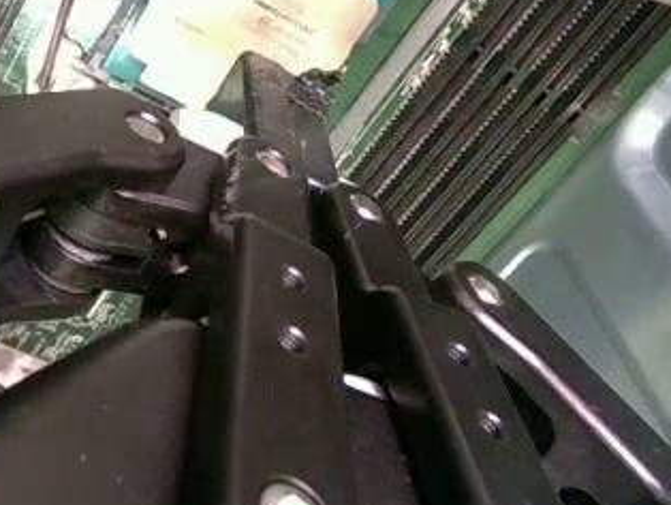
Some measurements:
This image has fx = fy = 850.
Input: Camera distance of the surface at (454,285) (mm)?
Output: 125
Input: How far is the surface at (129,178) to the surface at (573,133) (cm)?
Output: 13.7
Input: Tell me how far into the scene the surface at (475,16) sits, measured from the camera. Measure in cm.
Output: 19.0
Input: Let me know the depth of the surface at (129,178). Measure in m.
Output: 0.103
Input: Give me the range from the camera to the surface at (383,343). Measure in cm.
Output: 10.3
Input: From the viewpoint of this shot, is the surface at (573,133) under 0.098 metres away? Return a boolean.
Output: False
